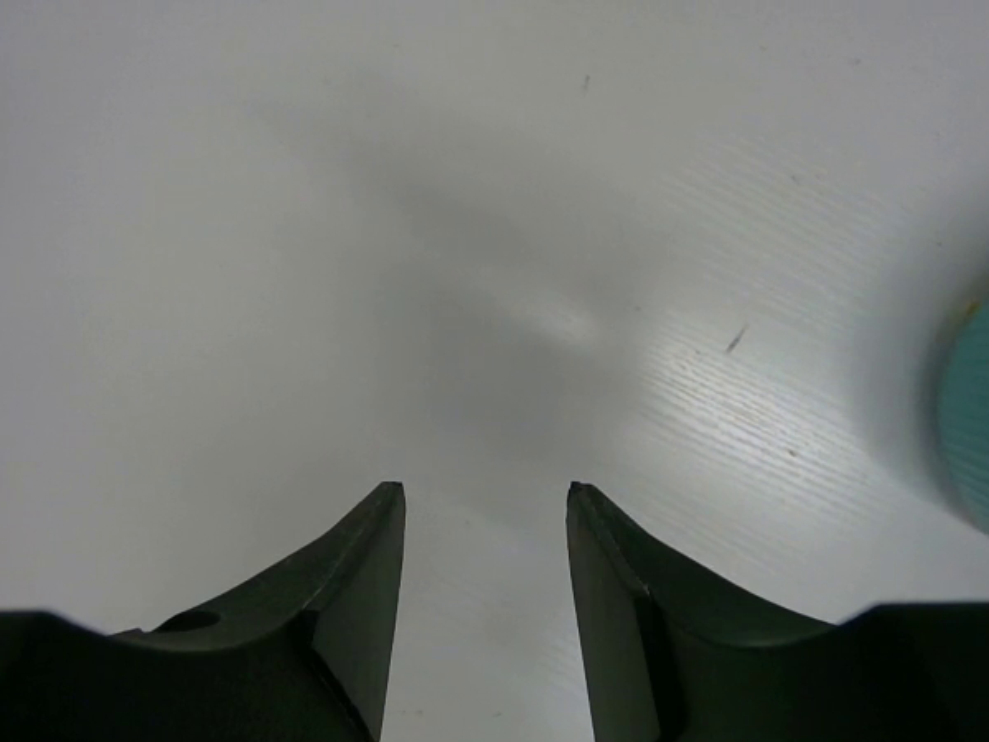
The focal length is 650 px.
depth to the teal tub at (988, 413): 23.1cm.
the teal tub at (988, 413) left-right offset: 18.1cm to the right.
